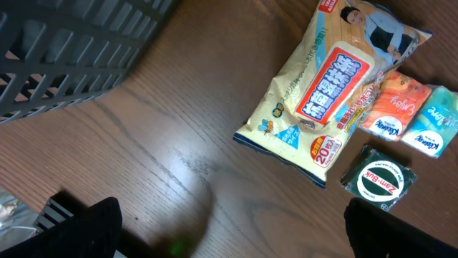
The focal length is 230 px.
If the gripper were to line up with the grey basket near <74, 41>, would it shift left or right?
Answer: left
Estimate depth: the yellow snack bag near <356, 43>. Give it in meters.
Answer: 0.239
How far away is the dark round-labelled pack near <377, 179> from the hand's fingertips? Give it in meters.
Answer: 0.268
lateral/vertical alignment correction for the yellow snack bag near <356, 43>
Give it in meters. Count right and down as positive.
Answer: [+0.131, -0.047]
Along the tool's up/down axis, how far is the grey basket near <74, 41> from the gripper's pointing line? Give it in meters. Use signs: + is down.
Answer: -0.056
remaining fingertip advance to the grey basket near <74, 41>? Give it in meters.
Answer: 0.106
